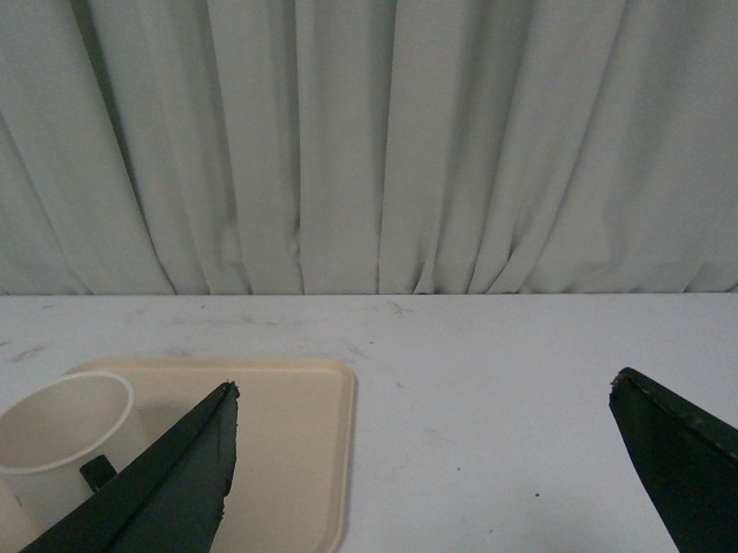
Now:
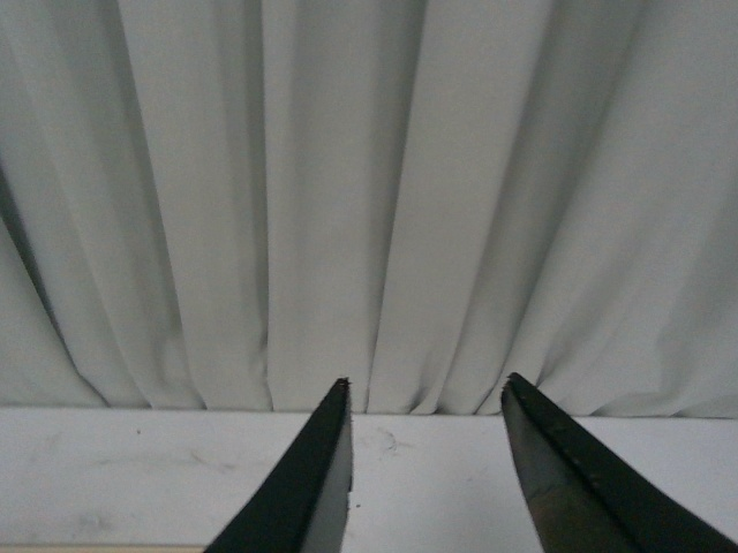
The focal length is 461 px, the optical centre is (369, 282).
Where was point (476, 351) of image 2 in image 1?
[458, 226]
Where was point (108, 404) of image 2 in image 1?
[177, 293]
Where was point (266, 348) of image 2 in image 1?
[299, 229]
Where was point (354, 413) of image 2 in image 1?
[368, 293]
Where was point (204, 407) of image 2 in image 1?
[250, 292]
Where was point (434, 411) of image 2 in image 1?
[432, 291]
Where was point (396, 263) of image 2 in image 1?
[391, 147]
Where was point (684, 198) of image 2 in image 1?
[594, 82]
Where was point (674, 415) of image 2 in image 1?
[631, 290]
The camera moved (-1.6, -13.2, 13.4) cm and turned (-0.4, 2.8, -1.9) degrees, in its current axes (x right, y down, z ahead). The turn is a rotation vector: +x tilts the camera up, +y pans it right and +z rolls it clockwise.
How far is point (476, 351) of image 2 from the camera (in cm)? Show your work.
In image 1: (458, 226)
Lens distortion: small
Without the rotation = (458, 226) rotated by (0.4, -2.8, 1.9) degrees = (437, 226)
Disparity in y = 226 - 351 = -125 px
Pixels from centre = 226 - 282 = -56 px
Depth = (focal length * move down - pixels from centre * move ahead) / disparity = (461 * (-13.2) - (-56) * 13.4) / (-125) = (-6085.2 - (-750.4)) / (-125) = -5334.8 / (-125) = 42.7 cm
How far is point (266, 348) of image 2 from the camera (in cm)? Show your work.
In image 1: (299, 229)
Lens distortion: small
Without the rotation = (299, 229) rotated by (0.4, -2.8, 1.9) degrees = (278, 223)
Disparity in y = 223 - 348 = -125 px
Pixels from centre = 223 - 282 = -59 px
Depth = (focal length * move down - pixels from centre * move ahead) / disparity = (461 * (-13.2) - (-59) * 13.4) / (-125) = (-6085.2 - (-790.6)) / (-125) = -5294.6 / (-125) = 42.4 cm
